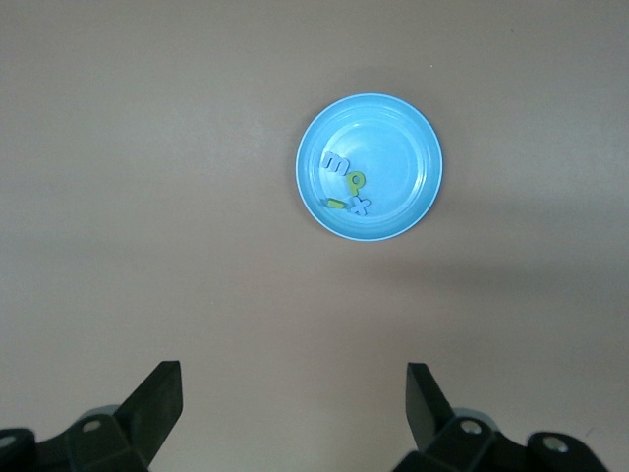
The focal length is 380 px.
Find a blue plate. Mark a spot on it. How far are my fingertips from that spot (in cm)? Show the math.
Where the fingertips would meet: at (293, 384), depth ≈ 16.4 cm
Blue plate: at (370, 162), depth ≈ 53.7 cm
Ahead = object depth - fingertip depth = 53.7 - 16.4 = 37.3 cm
Right of the fingertips ≈ 8.4 cm
Down from the fingertips ≈ -17.1 cm
Straight-line distance = sqrt(ahead^2 + right^2 + down^2) = sqrt(37.3^2 + 8.4^2 + (-17.1)^2) = 41.9 cm
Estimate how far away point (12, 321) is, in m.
0.641
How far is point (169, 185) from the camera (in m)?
0.574
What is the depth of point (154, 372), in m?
0.139
